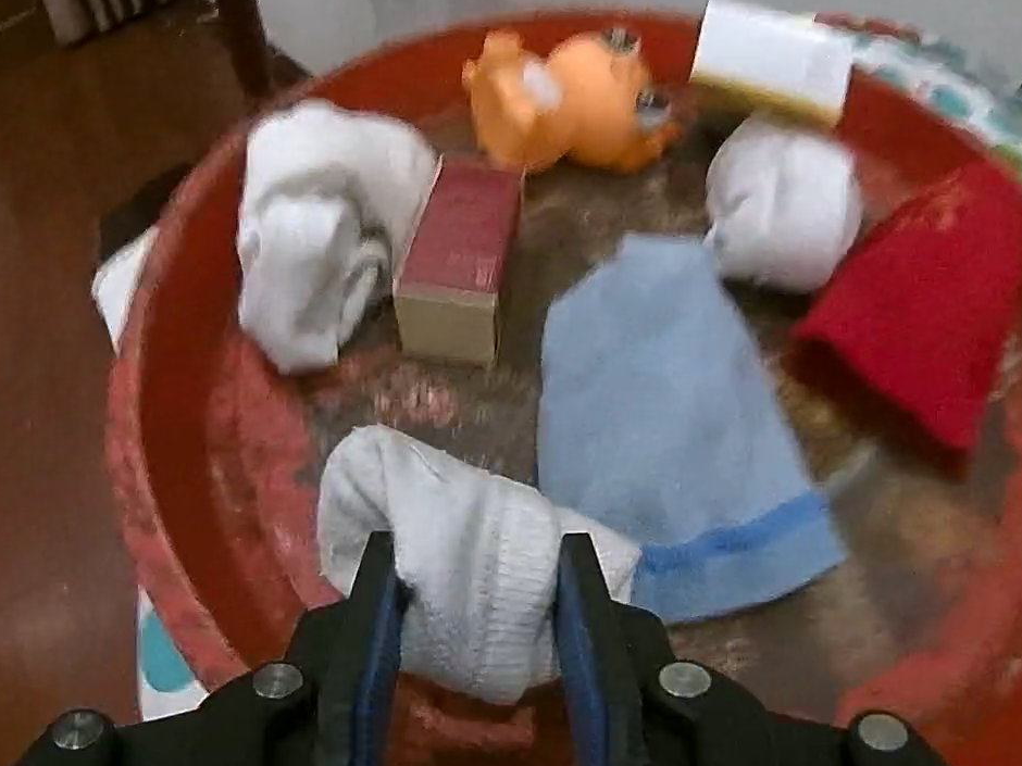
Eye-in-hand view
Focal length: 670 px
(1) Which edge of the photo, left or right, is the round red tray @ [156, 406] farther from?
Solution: right
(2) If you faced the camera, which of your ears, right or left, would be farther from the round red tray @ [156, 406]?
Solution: left
